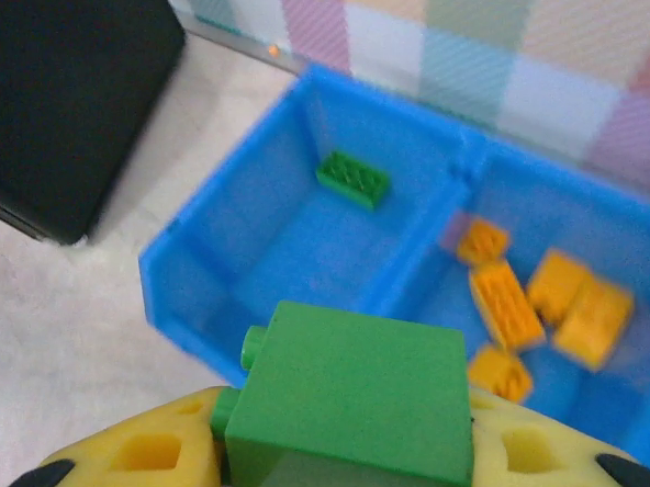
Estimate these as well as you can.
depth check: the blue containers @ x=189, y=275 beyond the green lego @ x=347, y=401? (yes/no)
yes
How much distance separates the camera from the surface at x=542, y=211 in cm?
30.1cm
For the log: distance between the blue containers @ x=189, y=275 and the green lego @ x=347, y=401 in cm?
28.6cm
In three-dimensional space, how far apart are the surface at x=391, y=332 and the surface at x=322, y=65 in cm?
50.0cm
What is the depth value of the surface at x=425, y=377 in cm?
7.3cm
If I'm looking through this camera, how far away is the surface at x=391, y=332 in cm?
8.0cm
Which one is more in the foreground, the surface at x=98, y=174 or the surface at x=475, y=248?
the surface at x=475, y=248
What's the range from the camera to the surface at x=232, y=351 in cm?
36.9cm
